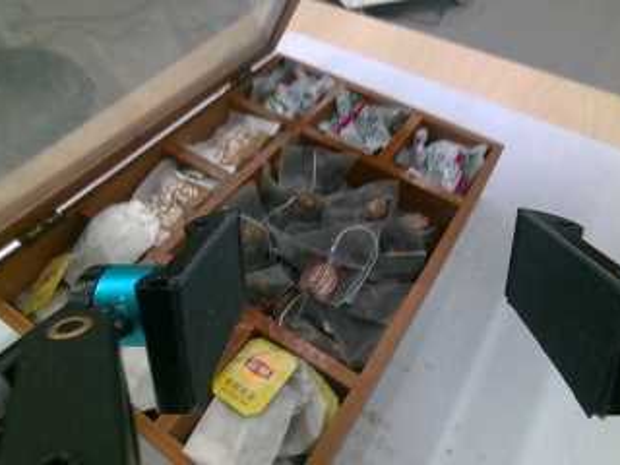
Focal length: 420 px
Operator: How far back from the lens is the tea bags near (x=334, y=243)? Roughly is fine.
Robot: 23 cm, roughly.
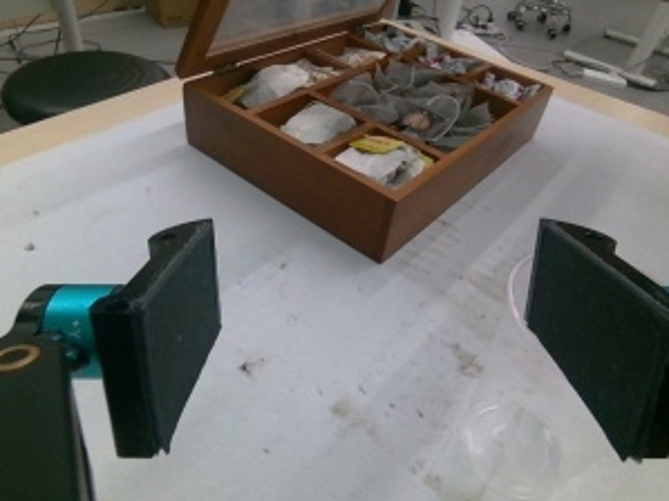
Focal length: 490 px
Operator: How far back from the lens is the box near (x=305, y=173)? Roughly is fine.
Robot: 31 cm, roughly.
